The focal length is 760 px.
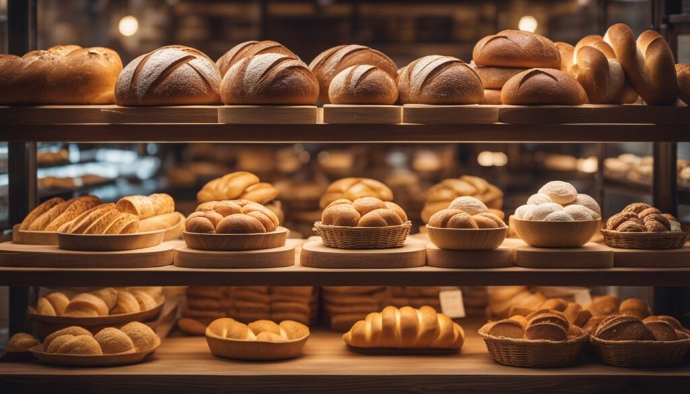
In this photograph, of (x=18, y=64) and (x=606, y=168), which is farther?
(x=606, y=168)

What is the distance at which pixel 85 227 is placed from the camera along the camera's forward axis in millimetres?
2955

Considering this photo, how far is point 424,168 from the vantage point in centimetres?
517

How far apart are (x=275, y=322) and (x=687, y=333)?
171cm

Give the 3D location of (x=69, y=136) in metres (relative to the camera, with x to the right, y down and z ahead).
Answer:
(-1.05, -0.23, 2.90)

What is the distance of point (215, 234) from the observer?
290cm

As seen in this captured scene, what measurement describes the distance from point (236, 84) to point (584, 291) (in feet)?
6.47

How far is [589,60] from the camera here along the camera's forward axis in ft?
9.60

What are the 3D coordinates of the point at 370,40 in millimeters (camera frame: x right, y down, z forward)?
(185, -1113, 5414)

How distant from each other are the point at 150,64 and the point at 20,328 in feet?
5.06

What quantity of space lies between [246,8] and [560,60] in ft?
9.31

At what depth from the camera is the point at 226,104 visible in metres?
2.90

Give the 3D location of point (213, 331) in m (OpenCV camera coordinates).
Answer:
(-0.53, 0.54, 3.07)

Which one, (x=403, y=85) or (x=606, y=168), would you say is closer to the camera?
(x=403, y=85)

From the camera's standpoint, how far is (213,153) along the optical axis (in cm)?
502

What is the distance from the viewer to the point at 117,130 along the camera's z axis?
2.87m

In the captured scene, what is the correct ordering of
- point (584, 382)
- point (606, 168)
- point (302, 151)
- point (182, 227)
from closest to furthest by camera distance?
point (584, 382) → point (182, 227) → point (606, 168) → point (302, 151)

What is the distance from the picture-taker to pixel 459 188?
3.45 meters

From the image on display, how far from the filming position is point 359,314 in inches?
134

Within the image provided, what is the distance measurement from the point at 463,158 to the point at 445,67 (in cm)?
230

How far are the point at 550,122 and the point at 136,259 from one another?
1659 millimetres

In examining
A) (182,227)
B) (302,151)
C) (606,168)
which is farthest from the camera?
(302,151)

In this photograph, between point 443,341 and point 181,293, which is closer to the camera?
point 443,341
